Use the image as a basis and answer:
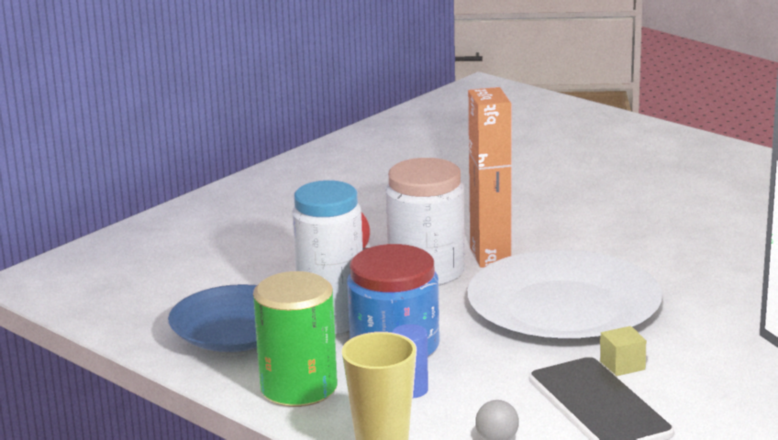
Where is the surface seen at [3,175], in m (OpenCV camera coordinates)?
(-0.438, -0.051, 1.871)

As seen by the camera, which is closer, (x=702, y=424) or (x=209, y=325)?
(x=702, y=424)

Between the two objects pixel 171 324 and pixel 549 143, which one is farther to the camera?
pixel 549 143

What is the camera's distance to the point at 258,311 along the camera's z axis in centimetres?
152.2

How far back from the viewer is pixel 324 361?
5.042ft

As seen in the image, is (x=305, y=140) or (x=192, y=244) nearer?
(x=192, y=244)

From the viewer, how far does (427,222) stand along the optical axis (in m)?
1.728

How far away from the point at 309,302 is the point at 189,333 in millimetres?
213

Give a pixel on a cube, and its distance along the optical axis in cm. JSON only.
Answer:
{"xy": [623, 350], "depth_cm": 157.2}

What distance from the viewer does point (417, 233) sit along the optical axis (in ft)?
5.691

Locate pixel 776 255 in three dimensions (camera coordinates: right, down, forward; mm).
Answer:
(325, 30, 1383)

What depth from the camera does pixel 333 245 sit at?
5.330ft

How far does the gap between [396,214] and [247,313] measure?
18.9 cm

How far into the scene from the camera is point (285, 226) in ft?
6.297

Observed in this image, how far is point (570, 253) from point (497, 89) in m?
0.195

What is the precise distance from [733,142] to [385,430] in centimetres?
85.8

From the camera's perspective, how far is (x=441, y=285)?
1769mm

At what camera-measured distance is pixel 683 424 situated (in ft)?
4.917

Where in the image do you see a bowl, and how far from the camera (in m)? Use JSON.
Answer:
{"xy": [217, 318], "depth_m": 1.706}
